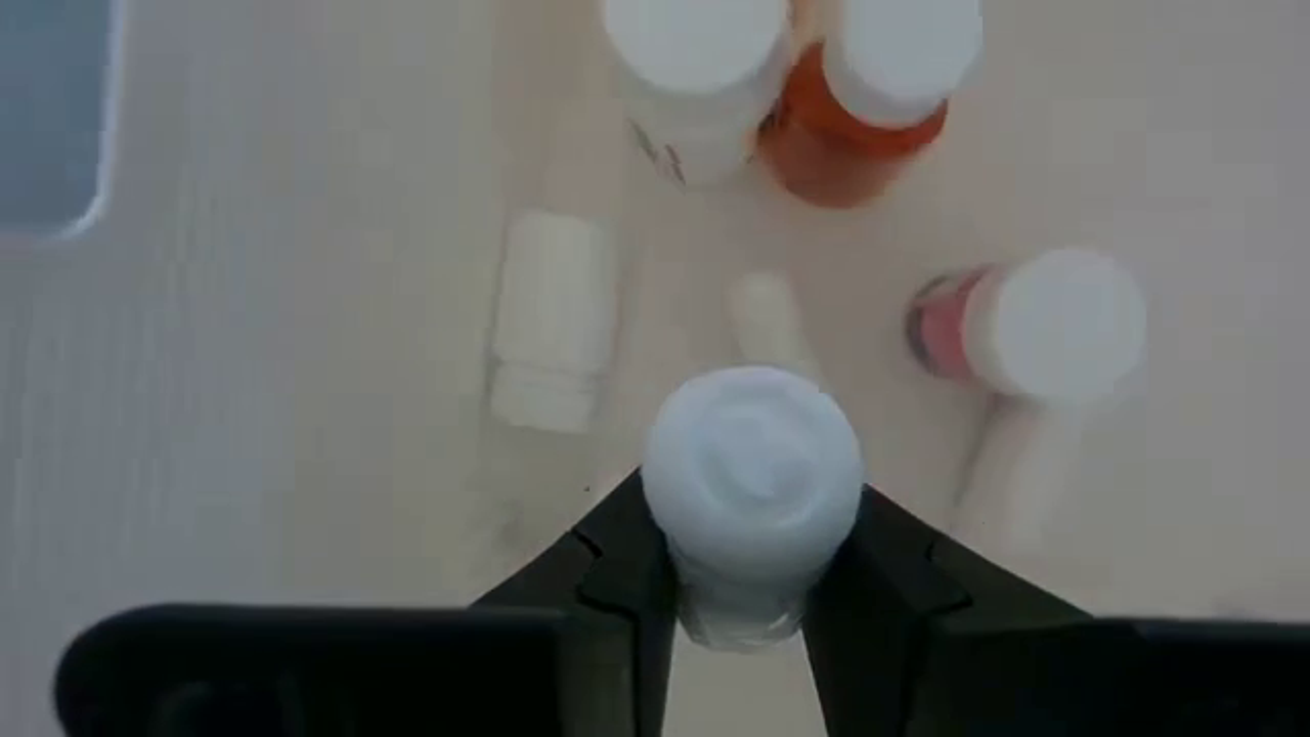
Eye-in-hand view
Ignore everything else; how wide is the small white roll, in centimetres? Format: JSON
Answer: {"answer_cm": 2.5}
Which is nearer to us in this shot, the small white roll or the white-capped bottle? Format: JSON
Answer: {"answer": "small white roll"}
